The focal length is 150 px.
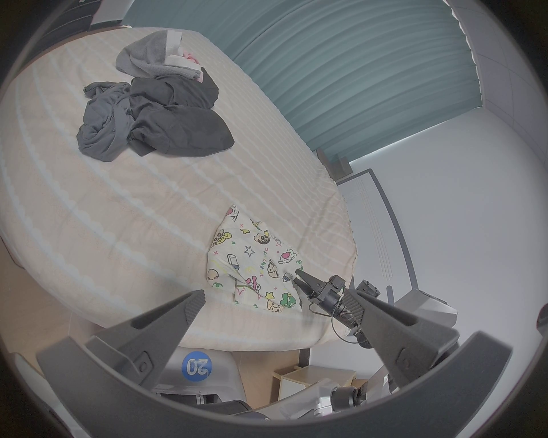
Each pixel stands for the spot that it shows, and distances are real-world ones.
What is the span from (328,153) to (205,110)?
1.69m

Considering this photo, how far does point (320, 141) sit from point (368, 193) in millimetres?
820

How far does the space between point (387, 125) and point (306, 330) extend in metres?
2.00

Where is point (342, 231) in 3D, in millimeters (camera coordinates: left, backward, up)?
(-414, -840, -77)

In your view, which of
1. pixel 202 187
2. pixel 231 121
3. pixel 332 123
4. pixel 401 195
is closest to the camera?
pixel 202 187

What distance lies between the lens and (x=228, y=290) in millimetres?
287

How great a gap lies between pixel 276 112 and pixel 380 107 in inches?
44.56

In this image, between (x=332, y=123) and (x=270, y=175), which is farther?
(x=332, y=123)

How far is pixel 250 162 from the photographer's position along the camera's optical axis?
49.9 cm

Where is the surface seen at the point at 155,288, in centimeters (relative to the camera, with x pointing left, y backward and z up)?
(19.2, -18.7, -11.3)

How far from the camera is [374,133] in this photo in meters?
1.34

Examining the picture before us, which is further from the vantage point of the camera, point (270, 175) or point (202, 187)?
point (270, 175)

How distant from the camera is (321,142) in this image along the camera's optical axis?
5.140ft

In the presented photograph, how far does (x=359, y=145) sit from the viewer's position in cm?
150.7

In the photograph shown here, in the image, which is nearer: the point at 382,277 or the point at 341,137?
the point at 382,277

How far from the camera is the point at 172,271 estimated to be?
0.22 metres

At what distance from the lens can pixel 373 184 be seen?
1.26 metres

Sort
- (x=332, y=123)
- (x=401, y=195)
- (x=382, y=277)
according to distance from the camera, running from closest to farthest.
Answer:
(x=382, y=277), (x=401, y=195), (x=332, y=123)

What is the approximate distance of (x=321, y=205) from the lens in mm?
909

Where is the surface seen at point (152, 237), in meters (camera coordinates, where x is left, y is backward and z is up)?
(0.209, -0.211, -0.032)

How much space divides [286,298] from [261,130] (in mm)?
716

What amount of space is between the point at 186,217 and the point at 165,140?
162 millimetres

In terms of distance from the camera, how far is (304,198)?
77.1 cm
